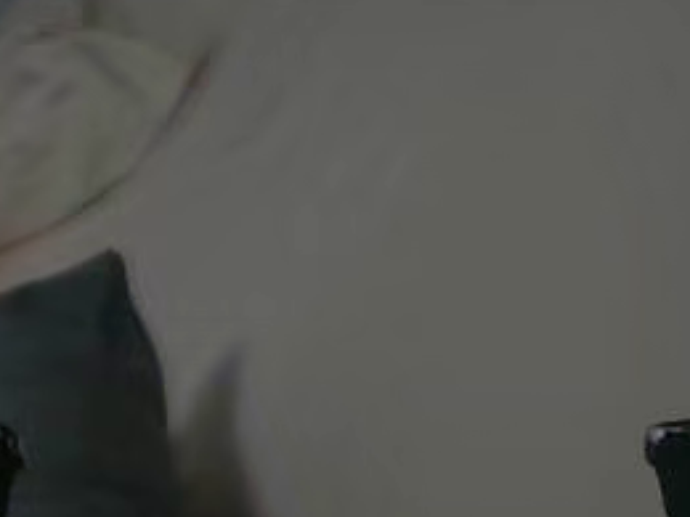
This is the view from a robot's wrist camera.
So how far away from us is the spot at <279, 513> in this picture? A rough figure will do.
Answer: 11 inches
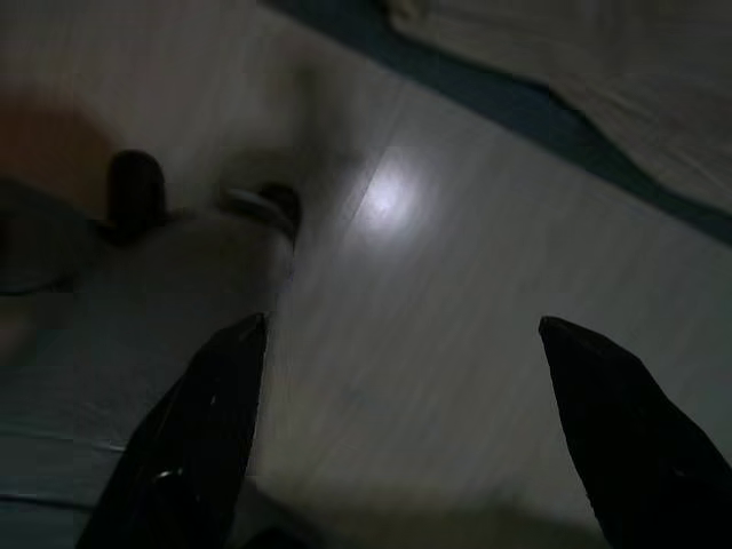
So how far away from us is the spot at <367, 77> in this picture? A rough figure will do.
Answer: 22 inches
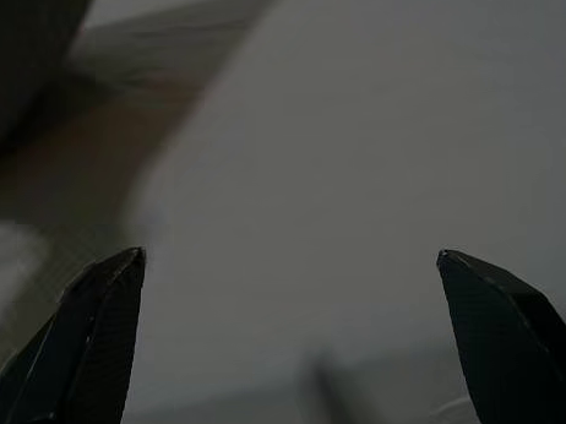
So how far away from us is the spot at <322, 303> in this picture? A rough figure will do.
Answer: 9 inches
